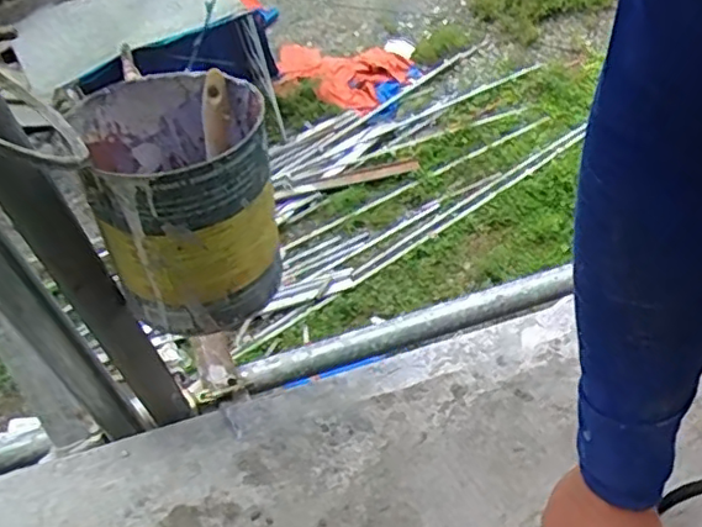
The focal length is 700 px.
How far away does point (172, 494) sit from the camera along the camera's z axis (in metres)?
0.802

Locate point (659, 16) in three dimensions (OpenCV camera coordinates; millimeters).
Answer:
(136, -109, 295)

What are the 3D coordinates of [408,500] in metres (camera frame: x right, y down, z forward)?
(0.063, 0.257, 0.754)

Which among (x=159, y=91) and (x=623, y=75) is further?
(x=159, y=91)

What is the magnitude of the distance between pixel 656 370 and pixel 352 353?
67.4 centimetres

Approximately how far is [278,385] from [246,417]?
15.7 cm

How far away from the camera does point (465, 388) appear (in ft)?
2.696

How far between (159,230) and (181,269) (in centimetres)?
4.8

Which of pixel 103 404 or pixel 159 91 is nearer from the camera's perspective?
pixel 159 91

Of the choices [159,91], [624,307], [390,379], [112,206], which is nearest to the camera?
[624,307]

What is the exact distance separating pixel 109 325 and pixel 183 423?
0.180 meters

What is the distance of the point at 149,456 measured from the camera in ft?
2.793

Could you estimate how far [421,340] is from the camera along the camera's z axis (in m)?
1.053

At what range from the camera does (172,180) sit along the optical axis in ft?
1.952

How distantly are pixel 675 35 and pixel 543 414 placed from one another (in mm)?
574

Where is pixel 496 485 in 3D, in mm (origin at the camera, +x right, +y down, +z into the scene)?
(159, 243, 748)

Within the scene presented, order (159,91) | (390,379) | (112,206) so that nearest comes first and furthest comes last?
(112,206) → (159,91) → (390,379)

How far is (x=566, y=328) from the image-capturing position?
867 mm

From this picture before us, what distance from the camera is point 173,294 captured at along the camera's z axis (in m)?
0.685

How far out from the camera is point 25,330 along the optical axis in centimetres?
77.6

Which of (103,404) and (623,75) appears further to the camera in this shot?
(103,404)

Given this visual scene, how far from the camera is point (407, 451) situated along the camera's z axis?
2.580 feet

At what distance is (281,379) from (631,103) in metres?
0.787
